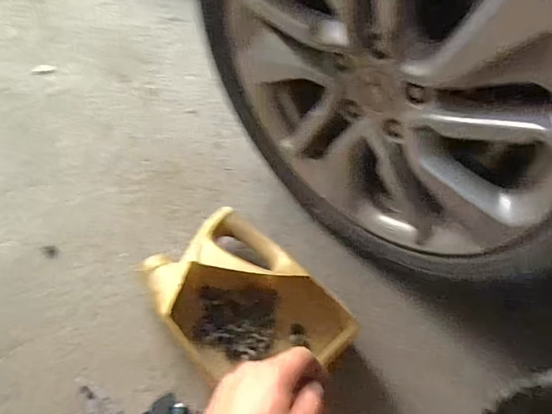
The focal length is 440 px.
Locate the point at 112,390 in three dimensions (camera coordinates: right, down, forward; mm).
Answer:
(-237, 266, 638)

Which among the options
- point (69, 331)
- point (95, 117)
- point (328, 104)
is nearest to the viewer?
point (328, 104)

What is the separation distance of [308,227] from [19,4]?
88.3 centimetres

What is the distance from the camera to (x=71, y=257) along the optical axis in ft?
2.41

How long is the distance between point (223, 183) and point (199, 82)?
281 millimetres

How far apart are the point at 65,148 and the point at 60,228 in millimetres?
157

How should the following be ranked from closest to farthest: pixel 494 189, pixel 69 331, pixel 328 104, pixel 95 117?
1. pixel 494 189
2. pixel 328 104
3. pixel 69 331
4. pixel 95 117

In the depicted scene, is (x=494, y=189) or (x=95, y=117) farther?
(x=95, y=117)

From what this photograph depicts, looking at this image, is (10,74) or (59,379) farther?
(10,74)

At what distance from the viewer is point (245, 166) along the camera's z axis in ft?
2.77

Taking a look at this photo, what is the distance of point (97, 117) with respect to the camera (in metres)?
0.88

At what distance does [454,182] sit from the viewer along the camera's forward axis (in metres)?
0.51

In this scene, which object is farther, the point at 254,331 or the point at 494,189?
the point at 254,331

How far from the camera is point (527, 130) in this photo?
15.82 inches

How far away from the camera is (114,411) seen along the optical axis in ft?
1.98

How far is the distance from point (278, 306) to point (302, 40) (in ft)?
1.28

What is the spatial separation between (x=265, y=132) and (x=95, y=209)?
0.32 metres

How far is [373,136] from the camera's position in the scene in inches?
22.81

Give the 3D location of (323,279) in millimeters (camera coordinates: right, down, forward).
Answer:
(80, 122, 739)

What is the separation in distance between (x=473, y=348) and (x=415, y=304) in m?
0.10

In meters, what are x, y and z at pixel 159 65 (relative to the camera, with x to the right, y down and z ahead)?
(-0.264, -0.320, 0.996)

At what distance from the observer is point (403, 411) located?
65.3 cm

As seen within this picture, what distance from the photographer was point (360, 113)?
22.66 inches
